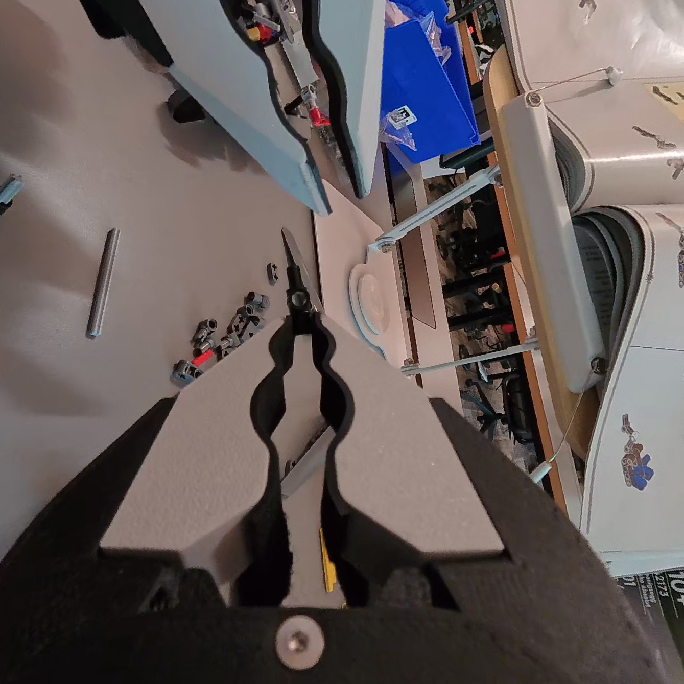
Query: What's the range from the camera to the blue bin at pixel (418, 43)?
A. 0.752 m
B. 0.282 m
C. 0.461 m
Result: C. 0.461 m
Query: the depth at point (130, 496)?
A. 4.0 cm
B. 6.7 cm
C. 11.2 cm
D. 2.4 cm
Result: B. 6.7 cm
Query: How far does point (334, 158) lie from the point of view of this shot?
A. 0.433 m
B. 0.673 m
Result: A. 0.433 m
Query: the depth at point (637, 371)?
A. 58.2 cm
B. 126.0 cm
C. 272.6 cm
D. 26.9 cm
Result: D. 26.9 cm
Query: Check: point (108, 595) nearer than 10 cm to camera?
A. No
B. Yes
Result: B. Yes
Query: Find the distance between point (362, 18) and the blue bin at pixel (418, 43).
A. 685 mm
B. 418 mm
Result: B. 418 mm
